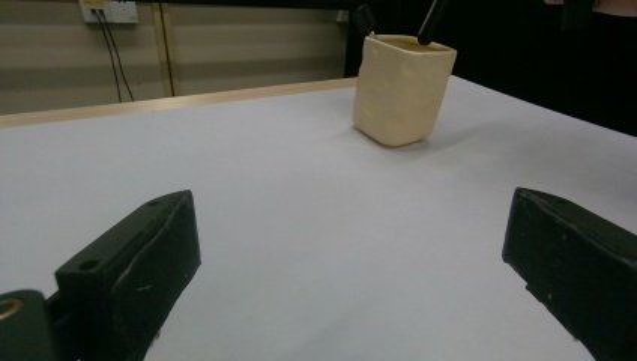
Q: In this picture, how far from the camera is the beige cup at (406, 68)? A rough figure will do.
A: 33 cm
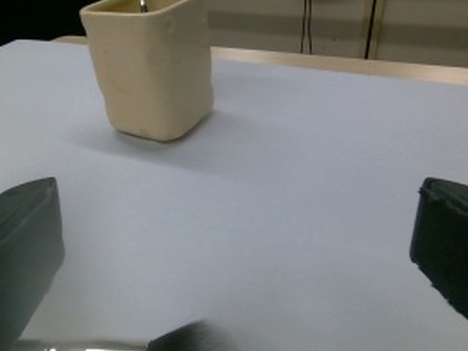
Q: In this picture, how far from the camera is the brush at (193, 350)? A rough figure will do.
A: 15 cm
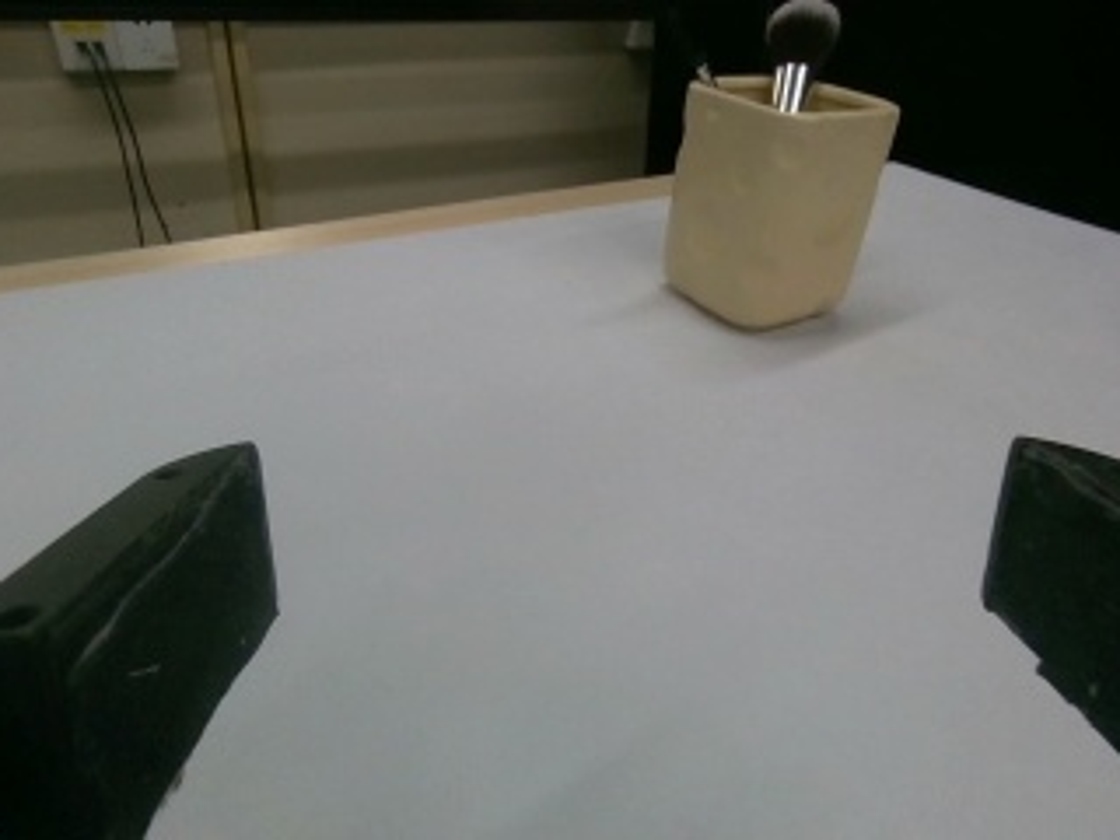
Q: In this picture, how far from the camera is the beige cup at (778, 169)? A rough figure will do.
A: 34 cm
